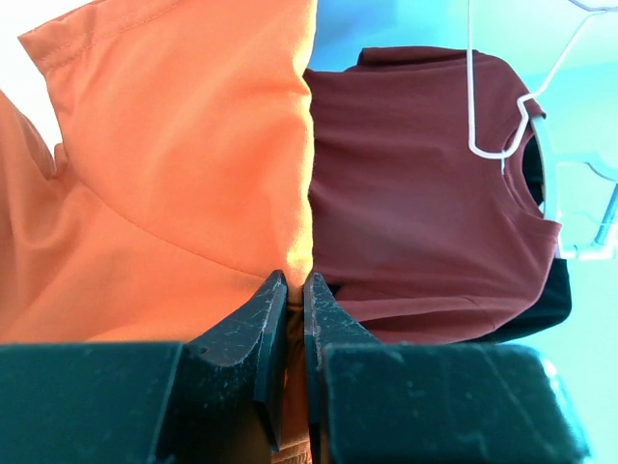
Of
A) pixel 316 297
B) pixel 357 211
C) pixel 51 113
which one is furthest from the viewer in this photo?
pixel 357 211

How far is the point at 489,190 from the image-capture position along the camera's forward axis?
49.0cm

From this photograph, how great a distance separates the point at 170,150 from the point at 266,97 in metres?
0.049

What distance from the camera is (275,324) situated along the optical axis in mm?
92

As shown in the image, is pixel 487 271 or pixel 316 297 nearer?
pixel 316 297

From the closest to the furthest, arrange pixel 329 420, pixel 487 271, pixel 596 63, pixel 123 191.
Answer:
pixel 329 420
pixel 123 191
pixel 487 271
pixel 596 63

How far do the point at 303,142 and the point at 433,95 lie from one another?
0.505 metres

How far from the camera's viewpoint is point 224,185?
0.159 m

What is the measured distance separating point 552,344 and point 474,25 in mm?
588

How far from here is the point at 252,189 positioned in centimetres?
15.6

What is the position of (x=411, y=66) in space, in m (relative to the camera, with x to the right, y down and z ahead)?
(0.162, -0.277, 0.609)

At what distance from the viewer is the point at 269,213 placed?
0.147m

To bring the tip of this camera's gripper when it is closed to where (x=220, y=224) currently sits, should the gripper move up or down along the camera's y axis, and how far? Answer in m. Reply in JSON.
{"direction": "up", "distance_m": 0.022}

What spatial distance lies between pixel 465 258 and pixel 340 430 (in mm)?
464

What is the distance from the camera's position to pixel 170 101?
0.568 ft

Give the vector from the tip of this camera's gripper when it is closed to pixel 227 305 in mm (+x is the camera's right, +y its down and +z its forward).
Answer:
(-29, 12, 7)

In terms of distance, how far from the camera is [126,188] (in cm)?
17.4

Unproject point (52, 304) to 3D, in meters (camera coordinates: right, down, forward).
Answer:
(-0.122, 0.032, 0.175)

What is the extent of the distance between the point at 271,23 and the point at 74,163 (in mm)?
122

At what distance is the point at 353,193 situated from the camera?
1.763 ft

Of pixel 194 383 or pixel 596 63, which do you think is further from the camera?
pixel 596 63

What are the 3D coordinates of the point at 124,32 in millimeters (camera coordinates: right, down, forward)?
(-94, -102, 187)

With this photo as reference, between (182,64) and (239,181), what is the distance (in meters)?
0.066

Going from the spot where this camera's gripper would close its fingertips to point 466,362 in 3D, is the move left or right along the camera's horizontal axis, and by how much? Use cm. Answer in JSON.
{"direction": "right", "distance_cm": 1.9}

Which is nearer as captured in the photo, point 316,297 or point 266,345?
point 266,345

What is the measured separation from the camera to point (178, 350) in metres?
0.037

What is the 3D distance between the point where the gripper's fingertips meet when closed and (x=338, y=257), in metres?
0.356
